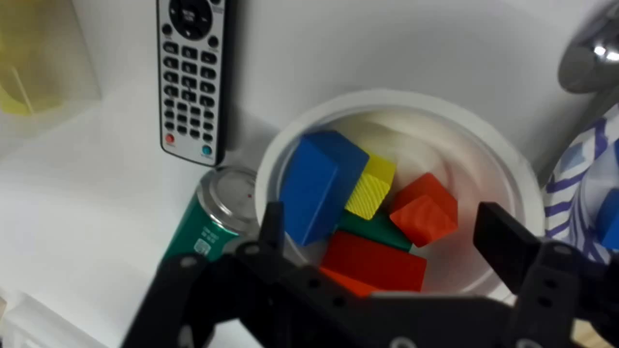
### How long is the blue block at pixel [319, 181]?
It's about 0.061 meters long.

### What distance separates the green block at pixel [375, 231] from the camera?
0.217 meters from the camera.

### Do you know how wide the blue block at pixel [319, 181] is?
I'd say 0.038 meters.

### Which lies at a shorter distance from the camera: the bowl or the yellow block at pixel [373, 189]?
The bowl, I think.

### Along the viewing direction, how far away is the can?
Roughly 0.224 meters.

